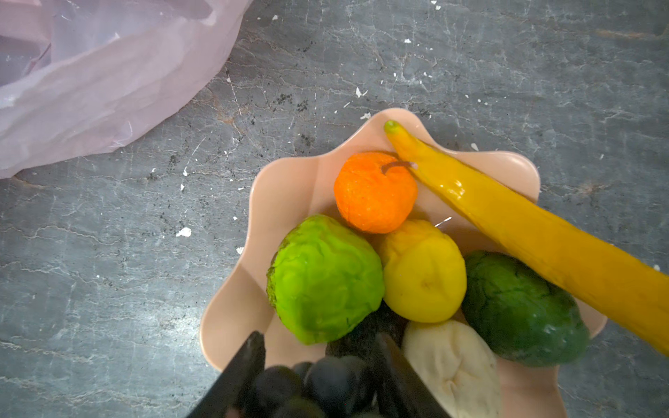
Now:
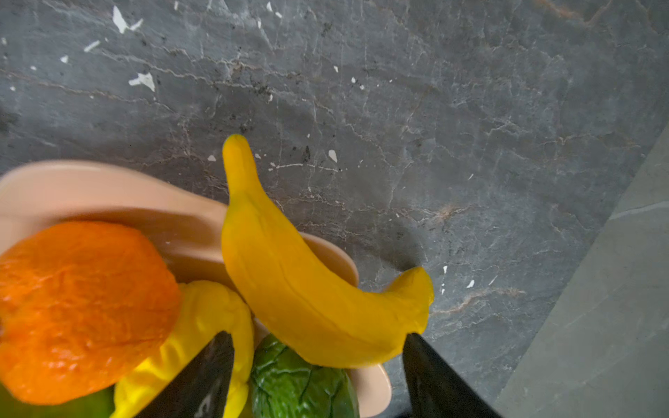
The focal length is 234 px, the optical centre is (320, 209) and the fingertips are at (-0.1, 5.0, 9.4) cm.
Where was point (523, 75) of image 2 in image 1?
[616, 78]
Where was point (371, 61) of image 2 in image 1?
[488, 88]
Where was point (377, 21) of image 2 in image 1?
[487, 68]
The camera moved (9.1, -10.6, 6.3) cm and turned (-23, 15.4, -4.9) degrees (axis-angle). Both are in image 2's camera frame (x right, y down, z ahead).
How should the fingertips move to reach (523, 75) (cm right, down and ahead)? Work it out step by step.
In image 1: (616, 78)
Lens distortion: small, but non-square pixels can throw off triangulation
Depth: about 19.9 cm
Right of the camera: about 17.3 cm
Down from the camera: about -10.7 cm
From the fingertips = (right, down, depth) - fingertips = (17.3, -10.7, 19.9) - (-0.1, 5.0, 9.4) = (17.4, -15.7, 10.5) cm
Between the fingers? no
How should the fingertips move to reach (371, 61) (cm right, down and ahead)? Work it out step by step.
In image 1: (488, 88)
Lens distortion: small
Corrected for the turn = (488, 88) rotated by (23, -15.4, 4.9) degrees = (456, -15)
Parallax in x = 456 - 371 = 85 px
Pixels from centre = 456 - 320 = 136 px
Depth = (focal length * move right - pixels from centre * move ahead) / parallax = (234 * 9.1 - 136 * 6.3) / 85 = (2129.4 - 856.8) / 85 = 1272.6 / 85 = 15.0 cm
Right of the camera: about 3.3 cm
Down from the camera: about -9.0 cm
From the fingertips = (right, down, depth) - fingertips = (3.3, -9.0, 15.0) - (-0.1, 5.0, 9.4) = (3.4, -14.0, 5.6) cm
Between the fingers? no
